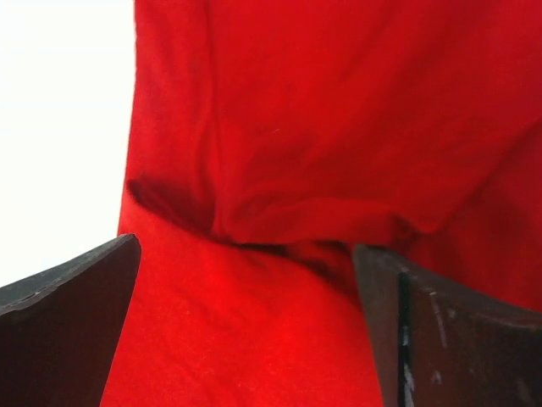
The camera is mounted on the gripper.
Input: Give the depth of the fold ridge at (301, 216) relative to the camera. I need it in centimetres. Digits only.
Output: 17.0
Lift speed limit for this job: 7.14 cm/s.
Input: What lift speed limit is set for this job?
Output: The lift speed limit is 7.14 cm/s.
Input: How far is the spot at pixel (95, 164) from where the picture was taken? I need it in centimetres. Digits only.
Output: 23.8
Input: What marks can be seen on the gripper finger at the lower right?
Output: It has pale, whitish scuffs or specks on its dark surface.
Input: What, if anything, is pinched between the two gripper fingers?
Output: Nothing appears pinched; the fingers are open
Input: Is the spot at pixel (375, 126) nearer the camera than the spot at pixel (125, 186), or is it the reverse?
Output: spot at pixel (375, 126)
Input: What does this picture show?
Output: Two dark gripper fingers are positioned over a folded, wrinkled red cloth lying on a white surface.
